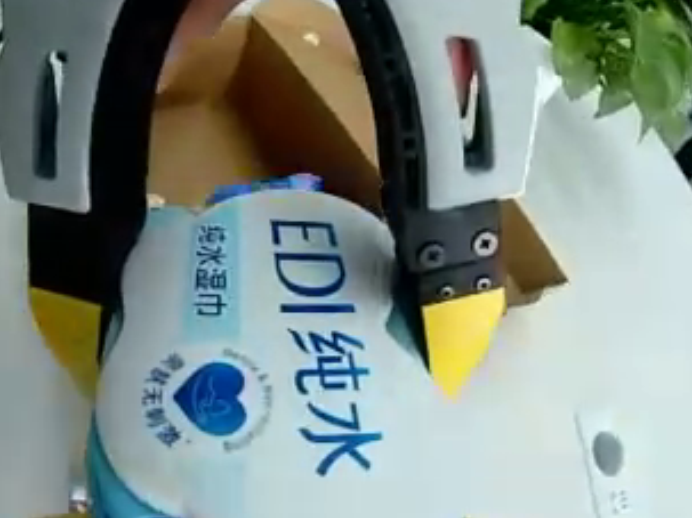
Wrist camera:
> Depth reading at the surface at <99, 124>? Measure in inches.
3.3
> Depth reading at the surface at <407, 482>? Measure in inches.
3.3
> Depth reading at the surface at <453, 204>? Measure in inches.
3.7
> Depth reading at the surface at <156, 243>? Measure in inches.
4.4
> Depth reading at the surface at <601, 322>? Measure in inches.
17.0
> Depth reading at the surface at <496, 407>? Measure in inches.
13.0
